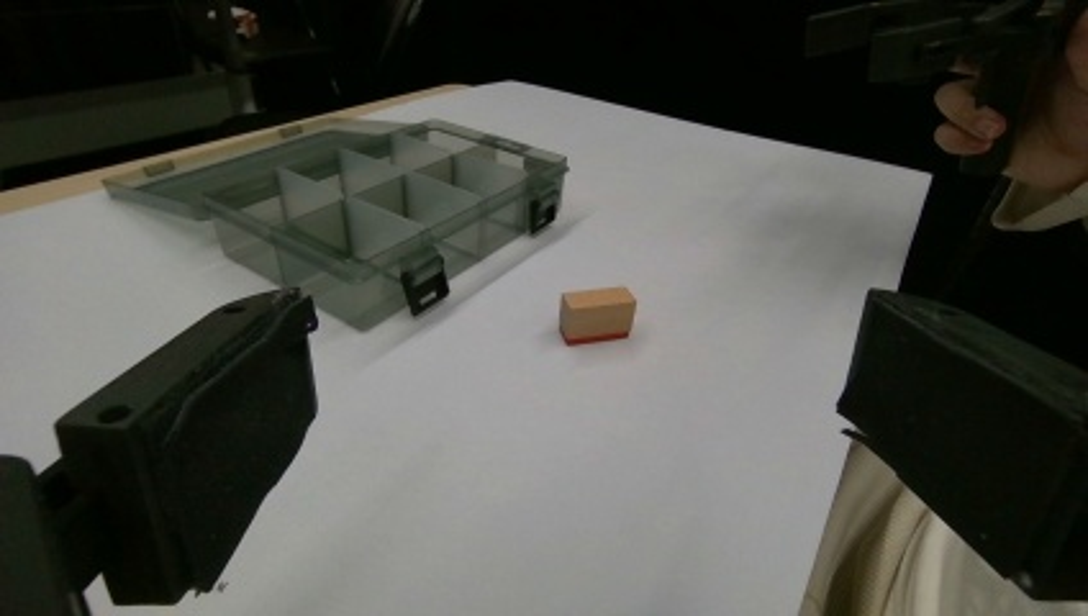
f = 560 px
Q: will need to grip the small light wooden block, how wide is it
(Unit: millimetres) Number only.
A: 26
